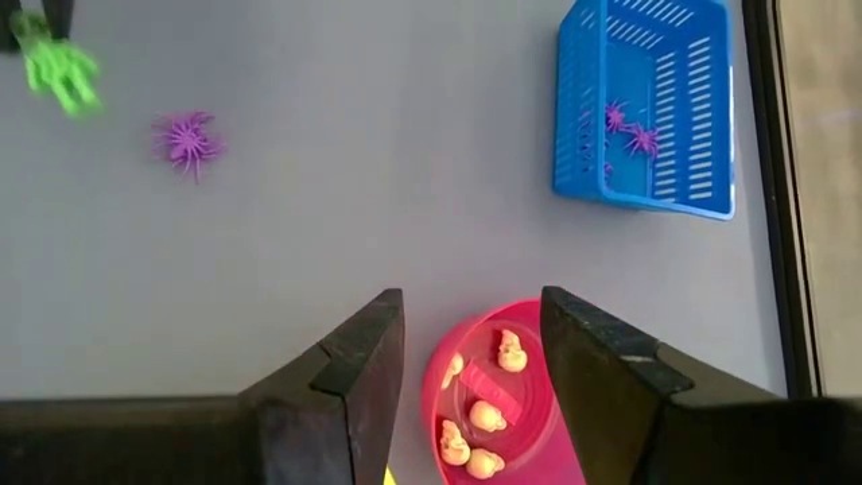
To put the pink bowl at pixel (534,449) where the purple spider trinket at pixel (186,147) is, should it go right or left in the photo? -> left
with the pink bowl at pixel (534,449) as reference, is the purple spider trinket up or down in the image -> up
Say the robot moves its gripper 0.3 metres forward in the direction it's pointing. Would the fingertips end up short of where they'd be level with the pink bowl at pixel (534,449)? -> No
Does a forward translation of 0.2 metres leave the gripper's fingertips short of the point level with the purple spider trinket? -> No
